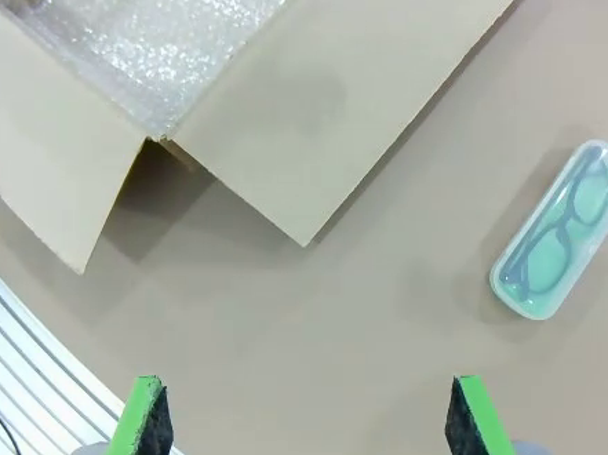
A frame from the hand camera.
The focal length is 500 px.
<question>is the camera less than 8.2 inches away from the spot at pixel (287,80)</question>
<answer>no</answer>
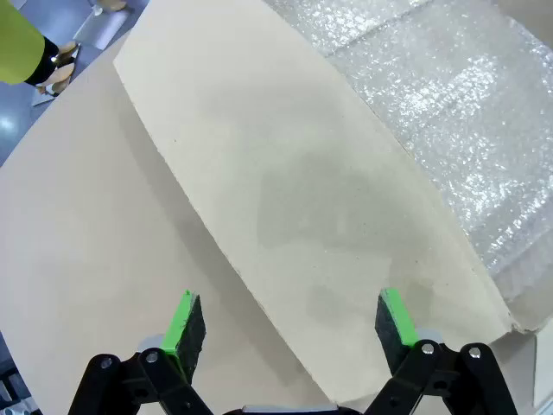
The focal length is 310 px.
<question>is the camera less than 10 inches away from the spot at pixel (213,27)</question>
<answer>yes</answer>
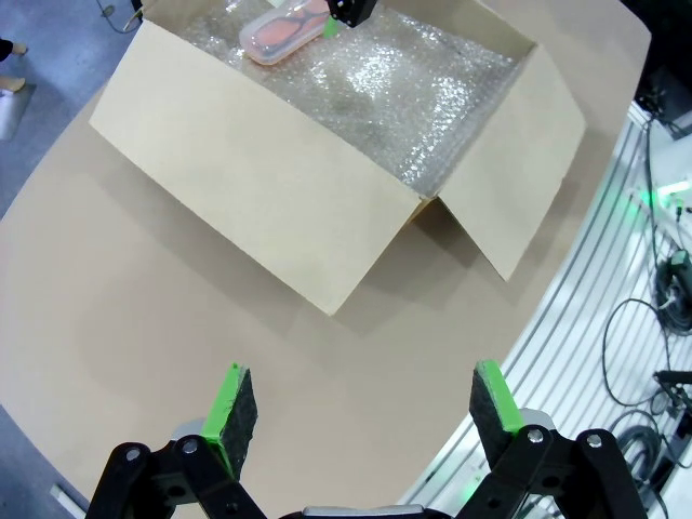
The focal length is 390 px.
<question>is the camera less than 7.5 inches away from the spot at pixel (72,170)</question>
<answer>no</answer>
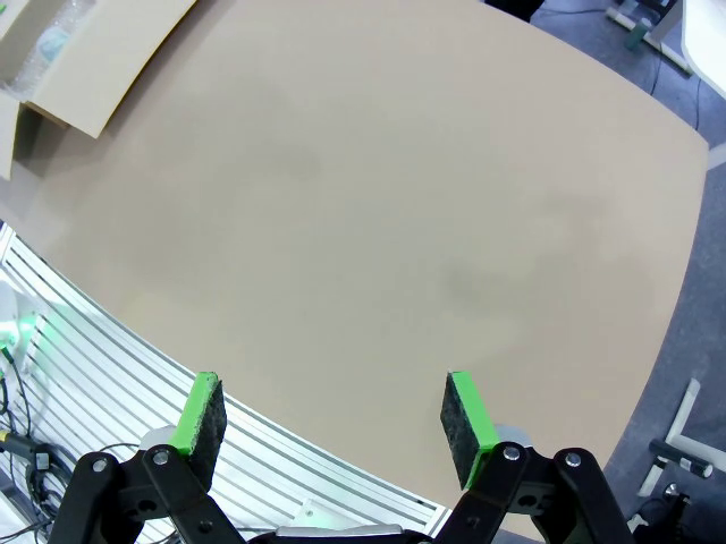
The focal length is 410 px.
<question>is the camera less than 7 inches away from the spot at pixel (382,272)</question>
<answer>no</answer>
